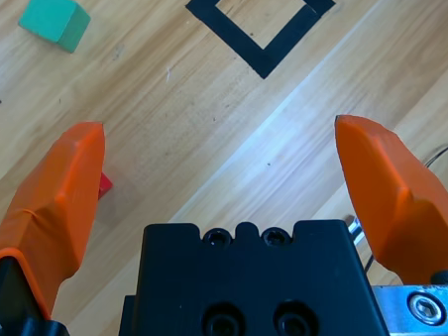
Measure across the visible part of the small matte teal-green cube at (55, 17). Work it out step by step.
Actual span ≈ 5.4 cm
Opposite edges: (28, 4), (84, 32)
Span in pixels = sqrt((84 - 28)^2 + (32 - 4)^2) = 63 px
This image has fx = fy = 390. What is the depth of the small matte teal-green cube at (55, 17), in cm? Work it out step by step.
Depth = focal length * actual span / span in pixels = 390 * 5.4 / 63 = 33.4 cm
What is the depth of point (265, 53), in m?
0.369
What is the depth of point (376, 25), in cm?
36.9
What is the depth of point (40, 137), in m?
0.366
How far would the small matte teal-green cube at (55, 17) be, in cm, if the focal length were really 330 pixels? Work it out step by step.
Depth = focal length * actual span / span in pixels = 330 * 5.4 / 63 = 28.3 cm
